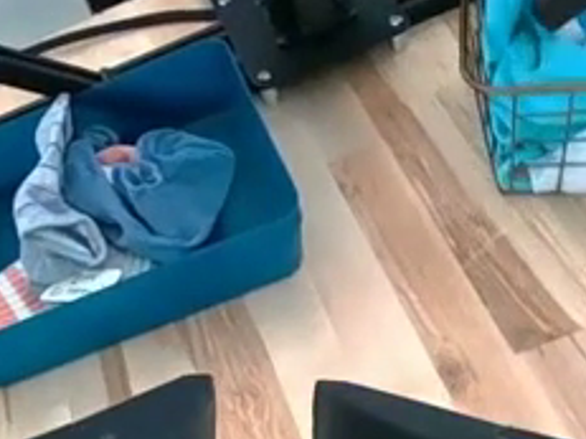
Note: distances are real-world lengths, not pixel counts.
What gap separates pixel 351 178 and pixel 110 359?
210mm

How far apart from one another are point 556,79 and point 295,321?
20.7cm

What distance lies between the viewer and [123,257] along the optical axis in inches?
21.39

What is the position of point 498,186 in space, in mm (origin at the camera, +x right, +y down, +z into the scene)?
(131, -20, 560)

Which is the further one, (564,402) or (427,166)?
(427,166)

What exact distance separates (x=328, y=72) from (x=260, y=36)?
0.065 metres

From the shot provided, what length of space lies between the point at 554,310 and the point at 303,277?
15.4 cm

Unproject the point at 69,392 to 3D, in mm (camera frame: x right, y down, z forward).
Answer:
(-148, 114, 526)

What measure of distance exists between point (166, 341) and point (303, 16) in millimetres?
274

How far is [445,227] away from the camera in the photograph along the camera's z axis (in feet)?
1.812

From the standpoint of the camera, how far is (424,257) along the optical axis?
0.540 m

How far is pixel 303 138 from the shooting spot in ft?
2.051

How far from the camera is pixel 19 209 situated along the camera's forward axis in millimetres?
504

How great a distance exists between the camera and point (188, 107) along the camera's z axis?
2.104 ft

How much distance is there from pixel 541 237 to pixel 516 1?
143mm

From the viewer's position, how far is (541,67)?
1.635 ft

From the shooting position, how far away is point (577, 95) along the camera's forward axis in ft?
1.582

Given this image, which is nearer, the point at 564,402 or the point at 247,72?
the point at 564,402

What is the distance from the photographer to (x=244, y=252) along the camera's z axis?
0.510 m

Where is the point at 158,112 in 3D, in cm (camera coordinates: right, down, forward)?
(-10.6, -8.2, 63.5)
